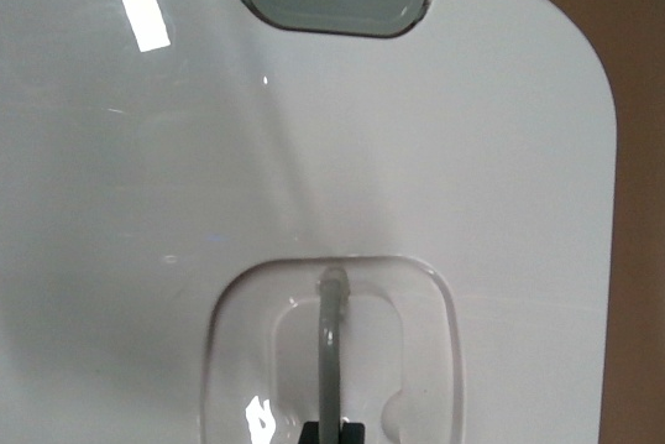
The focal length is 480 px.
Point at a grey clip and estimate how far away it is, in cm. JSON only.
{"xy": [334, 9], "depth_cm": 15.5}
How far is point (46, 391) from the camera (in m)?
0.152
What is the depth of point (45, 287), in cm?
14.8
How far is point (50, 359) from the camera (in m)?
0.151
